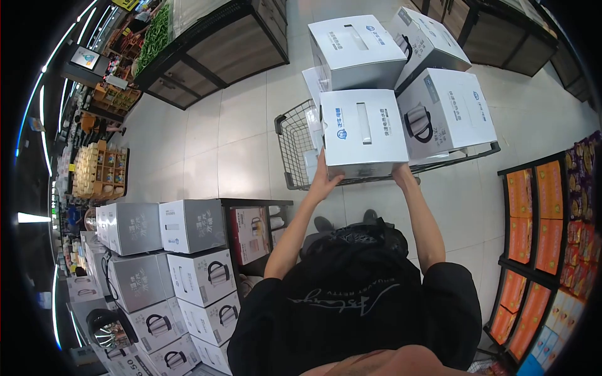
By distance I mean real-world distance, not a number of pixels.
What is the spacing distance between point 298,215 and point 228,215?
408 millimetres

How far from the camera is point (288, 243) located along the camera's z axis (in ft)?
1.563

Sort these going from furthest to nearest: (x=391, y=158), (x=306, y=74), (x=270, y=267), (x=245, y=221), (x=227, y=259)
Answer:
(x=245, y=221), (x=227, y=259), (x=306, y=74), (x=270, y=267), (x=391, y=158)

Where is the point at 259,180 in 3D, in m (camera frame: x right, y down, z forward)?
(-0.481, -0.087, 1.732)

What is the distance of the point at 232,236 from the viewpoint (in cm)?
78.1

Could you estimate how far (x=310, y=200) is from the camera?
1.764 feet

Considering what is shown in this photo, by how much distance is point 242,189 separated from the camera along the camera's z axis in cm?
177.6

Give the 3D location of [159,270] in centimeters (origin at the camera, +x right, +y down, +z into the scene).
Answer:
(-61.0, 32.4, 53.5)

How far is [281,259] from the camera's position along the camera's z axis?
446 mm

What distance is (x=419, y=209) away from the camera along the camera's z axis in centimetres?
42.7

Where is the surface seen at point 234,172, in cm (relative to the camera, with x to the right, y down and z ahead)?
(-78.4, -17.7, 184.0)

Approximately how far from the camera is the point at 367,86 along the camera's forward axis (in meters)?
0.420

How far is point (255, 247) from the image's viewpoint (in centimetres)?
95.1

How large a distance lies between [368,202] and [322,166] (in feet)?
3.402

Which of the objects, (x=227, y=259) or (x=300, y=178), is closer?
(x=227, y=259)

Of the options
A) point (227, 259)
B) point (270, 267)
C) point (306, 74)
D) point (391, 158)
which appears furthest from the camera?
point (227, 259)

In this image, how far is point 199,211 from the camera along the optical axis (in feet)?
2.006

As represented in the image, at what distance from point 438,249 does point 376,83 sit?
43.4cm

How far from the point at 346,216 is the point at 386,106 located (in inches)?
45.72

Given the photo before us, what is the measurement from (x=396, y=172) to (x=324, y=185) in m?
0.203

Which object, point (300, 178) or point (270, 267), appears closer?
point (270, 267)

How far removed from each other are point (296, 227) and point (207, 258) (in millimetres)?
378

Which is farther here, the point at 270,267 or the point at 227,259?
the point at 227,259
